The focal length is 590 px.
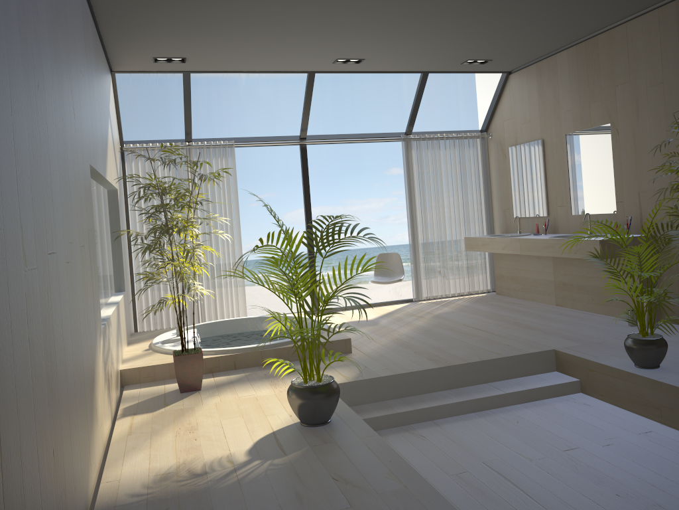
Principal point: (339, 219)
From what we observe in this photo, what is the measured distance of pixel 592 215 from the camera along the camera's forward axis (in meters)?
5.97

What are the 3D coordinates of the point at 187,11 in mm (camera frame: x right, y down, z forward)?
(-1138, -1554, 4389)

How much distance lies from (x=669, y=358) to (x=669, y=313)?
125 cm

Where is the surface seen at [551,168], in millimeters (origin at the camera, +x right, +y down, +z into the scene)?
(2359, -571, 6537)

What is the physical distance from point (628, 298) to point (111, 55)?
17.1ft

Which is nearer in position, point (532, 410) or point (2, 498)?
point (2, 498)

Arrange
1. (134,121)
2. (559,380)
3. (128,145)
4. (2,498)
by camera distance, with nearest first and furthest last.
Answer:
(2,498) → (559,380) → (128,145) → (134,121)

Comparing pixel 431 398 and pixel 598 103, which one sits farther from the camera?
pixel 598 103

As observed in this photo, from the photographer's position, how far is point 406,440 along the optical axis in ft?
11.9

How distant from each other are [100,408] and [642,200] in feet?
15.5

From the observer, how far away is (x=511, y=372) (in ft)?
14.5

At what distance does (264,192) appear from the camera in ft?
56.6

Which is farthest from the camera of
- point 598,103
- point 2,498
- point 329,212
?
point 329,212

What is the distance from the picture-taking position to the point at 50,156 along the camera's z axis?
2.19 meters

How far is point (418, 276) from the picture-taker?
24.2 ft

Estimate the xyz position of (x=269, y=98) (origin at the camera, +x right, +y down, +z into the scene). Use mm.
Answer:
(-2063, -3567, 17313)

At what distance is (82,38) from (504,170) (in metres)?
5.33

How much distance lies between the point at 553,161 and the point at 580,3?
202 cm

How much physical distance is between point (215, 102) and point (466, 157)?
11.0 m

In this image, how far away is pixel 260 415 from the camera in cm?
349

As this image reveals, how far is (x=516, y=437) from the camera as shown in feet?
11.6

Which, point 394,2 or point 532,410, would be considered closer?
point 532,410

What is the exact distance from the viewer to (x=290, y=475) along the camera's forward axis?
2638mm
